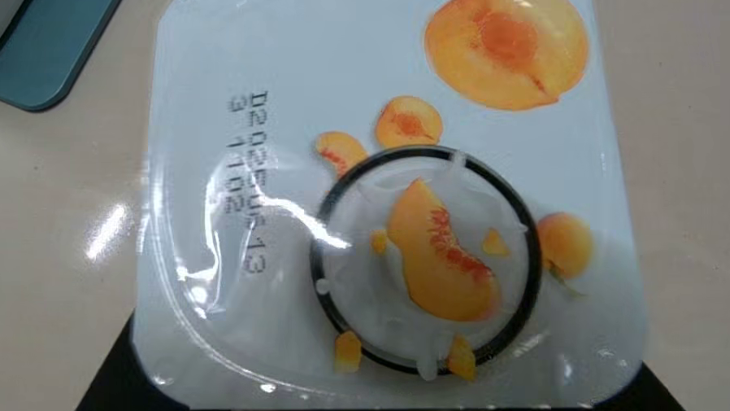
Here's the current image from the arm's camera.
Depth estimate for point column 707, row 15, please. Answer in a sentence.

Point column 707, row 15 has a depth from the camera of 15.3 centimeters.

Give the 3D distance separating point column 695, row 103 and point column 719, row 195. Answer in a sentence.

Point column 695, row 103 and point column 719, row 195 sit about 2.5 centimeters from each other.

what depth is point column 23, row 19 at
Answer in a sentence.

Point column 23, row 19 is at a depth of 15.3 centimeters.

